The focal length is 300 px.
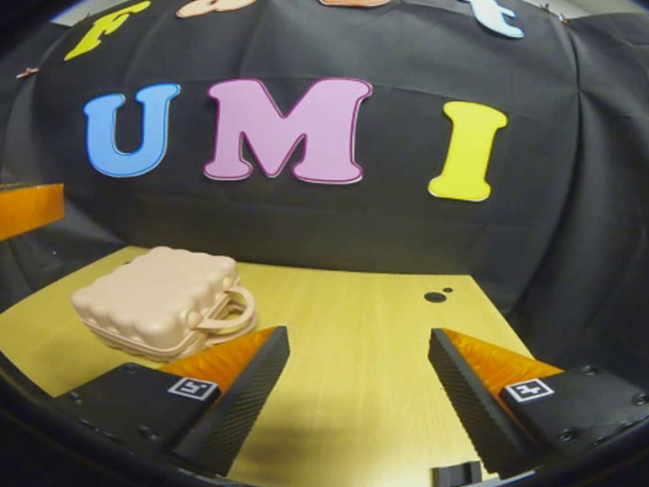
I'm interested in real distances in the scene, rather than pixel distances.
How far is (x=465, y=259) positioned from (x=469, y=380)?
73.0 centimetres

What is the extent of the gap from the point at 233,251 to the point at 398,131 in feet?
1.81

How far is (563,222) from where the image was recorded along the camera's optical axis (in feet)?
2.08

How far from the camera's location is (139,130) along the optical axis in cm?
56.9

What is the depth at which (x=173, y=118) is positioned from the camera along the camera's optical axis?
563mm

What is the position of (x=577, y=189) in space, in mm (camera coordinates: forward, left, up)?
(567, -742, 170)

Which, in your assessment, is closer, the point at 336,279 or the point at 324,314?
the point at 324,314

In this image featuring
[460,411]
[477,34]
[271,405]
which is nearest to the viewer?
[460,411]

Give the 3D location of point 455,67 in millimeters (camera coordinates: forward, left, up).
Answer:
(480, -295, 464)

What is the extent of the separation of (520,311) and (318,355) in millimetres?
782

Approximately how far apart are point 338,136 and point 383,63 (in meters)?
0.22

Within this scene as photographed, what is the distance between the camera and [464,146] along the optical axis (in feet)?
1.86

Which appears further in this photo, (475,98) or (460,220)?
(460,220)

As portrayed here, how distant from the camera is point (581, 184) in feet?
1.81

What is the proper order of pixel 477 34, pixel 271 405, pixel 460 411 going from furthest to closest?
1. pixel 477 34
2. pixel 271 405
3. pixel 460 411

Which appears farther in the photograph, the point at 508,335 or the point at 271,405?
the point at 508,335

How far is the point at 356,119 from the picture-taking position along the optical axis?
55.8cm

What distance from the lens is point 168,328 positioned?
34.0 cm

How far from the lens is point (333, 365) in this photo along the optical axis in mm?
447

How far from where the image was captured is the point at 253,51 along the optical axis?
494 mm

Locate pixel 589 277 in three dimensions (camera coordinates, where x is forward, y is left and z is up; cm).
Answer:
(54.5, -76.3, -13.3)

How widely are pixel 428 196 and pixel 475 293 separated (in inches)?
12.84

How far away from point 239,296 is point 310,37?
2.122 ft
